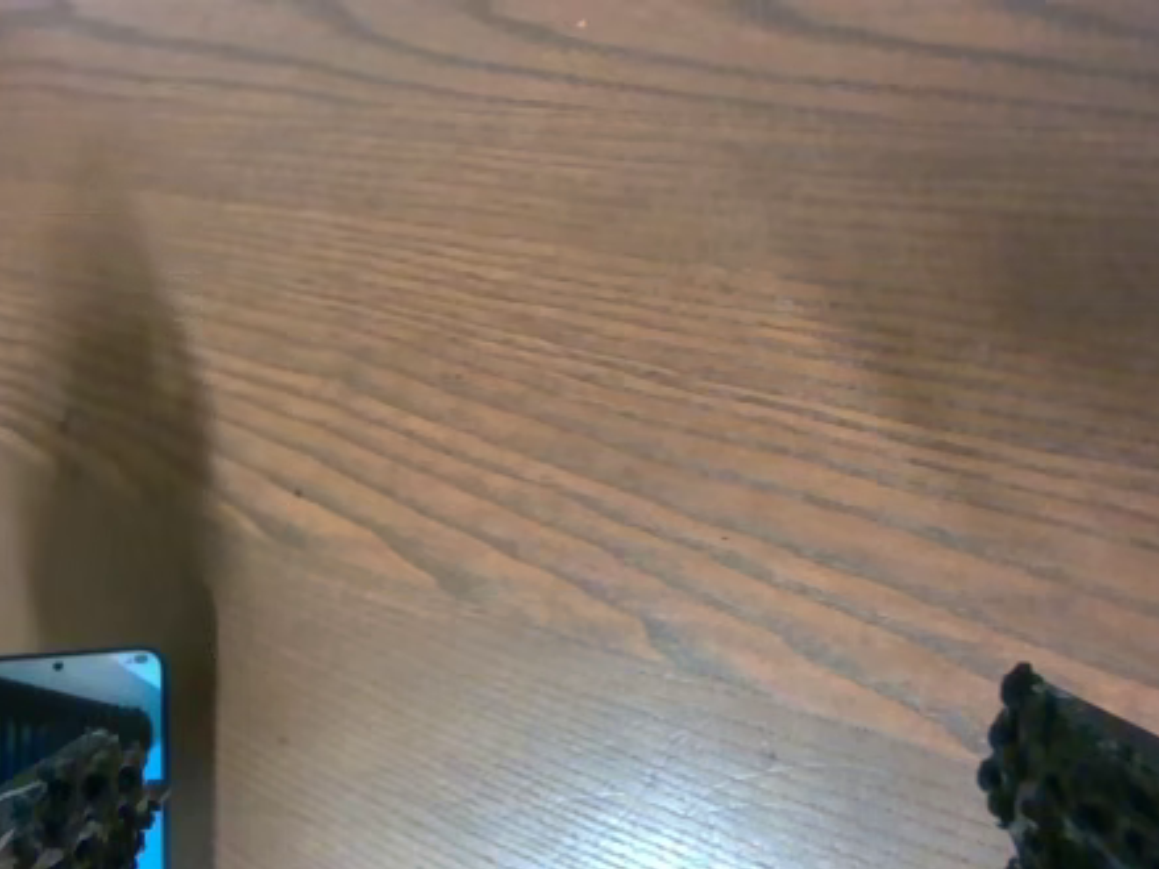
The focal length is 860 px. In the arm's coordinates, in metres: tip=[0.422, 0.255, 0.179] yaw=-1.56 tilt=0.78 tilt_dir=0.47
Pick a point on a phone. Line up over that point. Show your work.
Phone: pixel (109, 675)
Going straight down, the gripper lands at: (777, 726)
Gap right in the image: about -0.240 m
Gap up in the image: about 0.015 m
Image right, in the arm's axes = (cos(yaw), sin(yaw)) = (cos(-1.56), sin(-1.56)) = (0.011, -1.000)
Image up, in the arm's axes = (-sin(yaw), cos(yaw)) = (1.000, 0.011)
Move = gap right * image right + gap up * image up = -0.240 * (0.011, -1.000) + 0.015 * (1.000, 0.011) = (0.012, 0.240) m
New position = tip + move = (0.422, 0.255) + (0.012, 0.240) = (0.434, 0.495) m
Distance to move = sqrt(0.012^2 + 0.240^2) = 0.240 m
Already lined up (within 0.02 m)? 0.240 >= 0.02, so no
